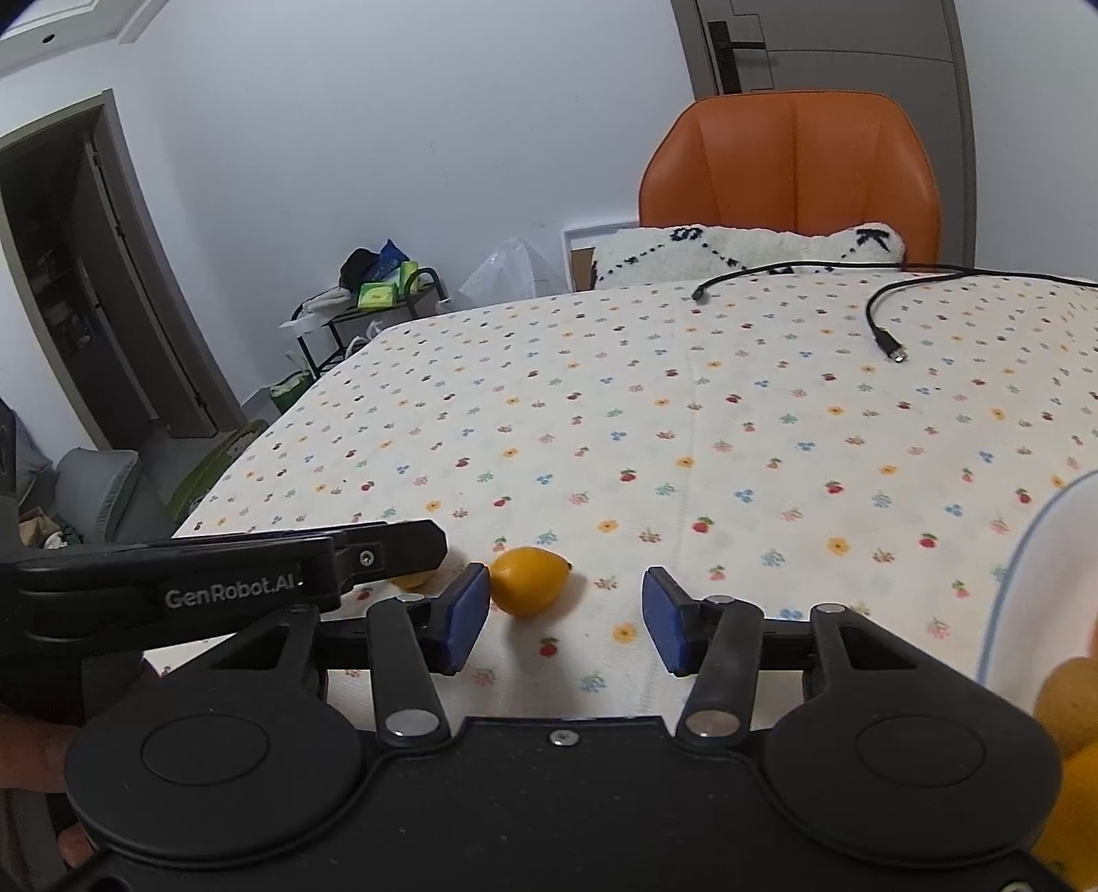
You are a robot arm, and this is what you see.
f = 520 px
Before I do anything, I need to know how wide the yellow lemon seen at [528, 577] is.
It measures about 1 inch.
Camera-to-yellow lemon seen at [528, 577] range?
It's about 7 inches away.
